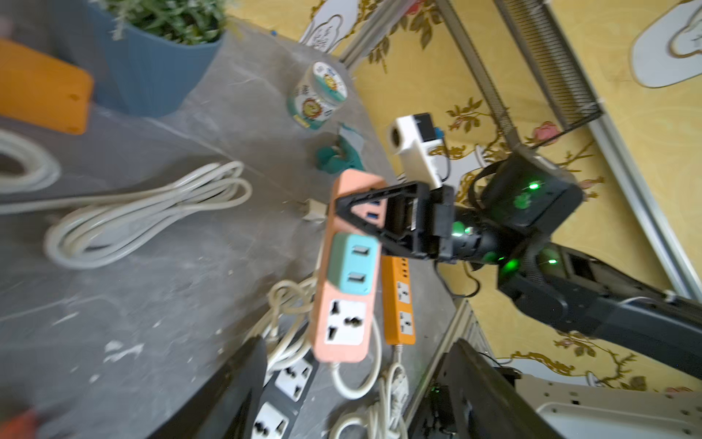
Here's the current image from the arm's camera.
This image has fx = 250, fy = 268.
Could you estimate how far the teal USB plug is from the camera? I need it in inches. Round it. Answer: About 7 inches from the camera.
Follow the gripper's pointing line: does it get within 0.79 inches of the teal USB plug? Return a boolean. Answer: false
